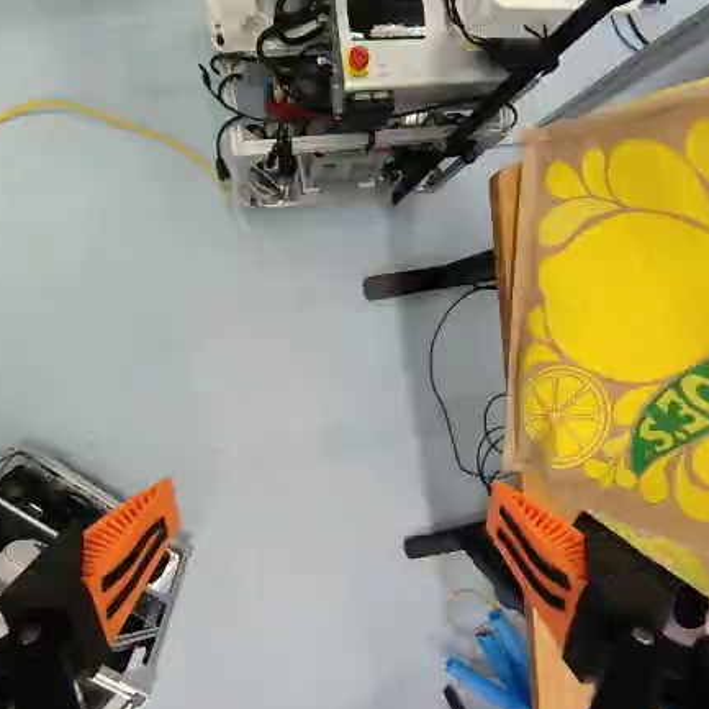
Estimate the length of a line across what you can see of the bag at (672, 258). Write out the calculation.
Physical span: about 44.3 cm
Opposite edges: (672, 89), (672, 570)
Apparent span = 570 - 89 = 481 px
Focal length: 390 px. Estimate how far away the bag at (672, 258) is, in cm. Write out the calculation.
Distance from the camera = focal length * physical span / apparent span = 390 * 44.3 / 481 = 35.9 cm
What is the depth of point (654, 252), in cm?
38.2
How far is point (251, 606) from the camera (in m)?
1.289
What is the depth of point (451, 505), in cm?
134.1
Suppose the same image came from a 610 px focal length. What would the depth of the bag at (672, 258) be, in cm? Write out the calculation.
Distance from the camera = focal length * physical span / apparent span = 610 * 44.3 / 481 = 56.2 cm
